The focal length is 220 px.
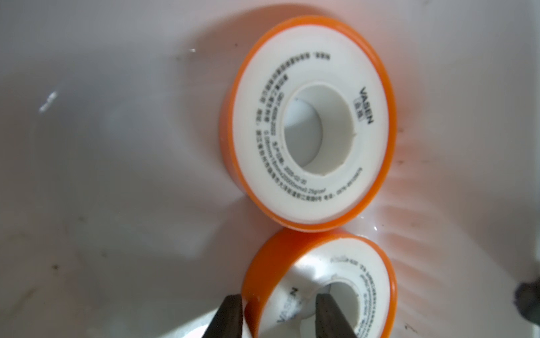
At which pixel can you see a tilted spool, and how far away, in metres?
[372,289], 0.097 metres

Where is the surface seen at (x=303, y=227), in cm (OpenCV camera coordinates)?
(1.3, 2.0, 8.2)

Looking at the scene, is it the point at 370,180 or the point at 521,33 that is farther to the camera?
the point at 370,180

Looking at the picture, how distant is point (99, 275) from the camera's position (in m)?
0.085

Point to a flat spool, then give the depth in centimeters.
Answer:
[306, 202], 8.2 centimeters

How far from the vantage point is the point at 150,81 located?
82 mm

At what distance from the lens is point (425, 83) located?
8.6 cm

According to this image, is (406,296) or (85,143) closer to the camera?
(85,143)

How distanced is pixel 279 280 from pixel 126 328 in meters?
0.064

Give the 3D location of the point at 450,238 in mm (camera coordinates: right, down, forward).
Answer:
(81, 29, 96)

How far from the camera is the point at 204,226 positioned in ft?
0.310

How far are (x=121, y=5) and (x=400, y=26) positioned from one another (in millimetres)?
98

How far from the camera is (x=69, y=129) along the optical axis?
0.078 meters

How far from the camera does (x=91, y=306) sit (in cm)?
8.4

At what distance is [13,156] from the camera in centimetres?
7.4

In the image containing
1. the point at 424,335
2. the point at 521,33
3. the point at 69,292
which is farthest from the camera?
the point at 424,335

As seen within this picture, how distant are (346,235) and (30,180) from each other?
0.370 feet

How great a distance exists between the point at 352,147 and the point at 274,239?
50 millimetres

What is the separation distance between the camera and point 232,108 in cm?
7.0
